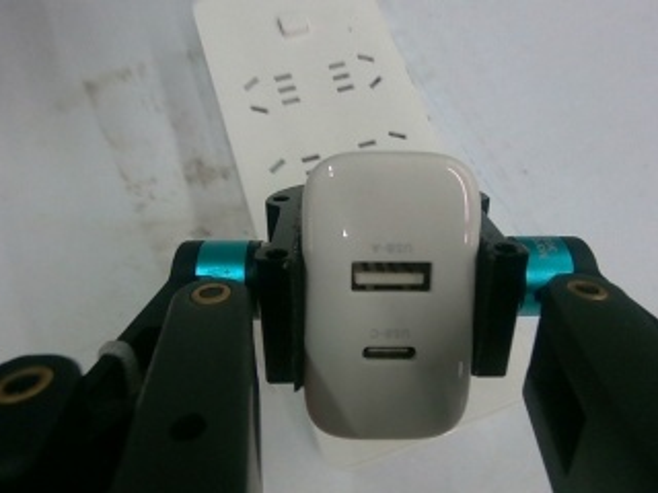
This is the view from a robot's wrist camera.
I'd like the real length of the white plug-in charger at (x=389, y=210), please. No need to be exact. approximately 6cm
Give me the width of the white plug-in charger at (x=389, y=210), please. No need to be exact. approximately 3cm
